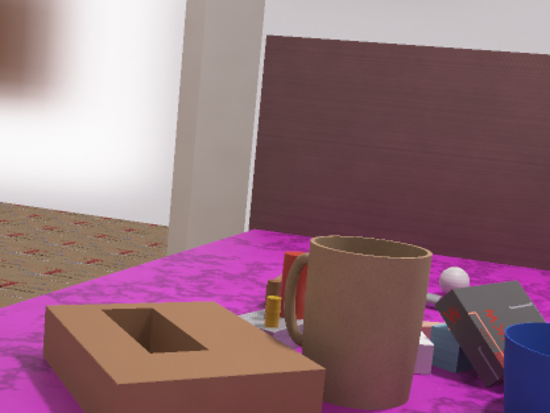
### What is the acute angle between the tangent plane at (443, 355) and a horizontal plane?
90 deg.

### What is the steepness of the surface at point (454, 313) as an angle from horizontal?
90 deg.

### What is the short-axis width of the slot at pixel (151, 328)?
4.5 cm.

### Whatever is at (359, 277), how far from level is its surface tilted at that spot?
89 deg.

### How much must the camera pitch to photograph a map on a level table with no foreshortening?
84 deg.

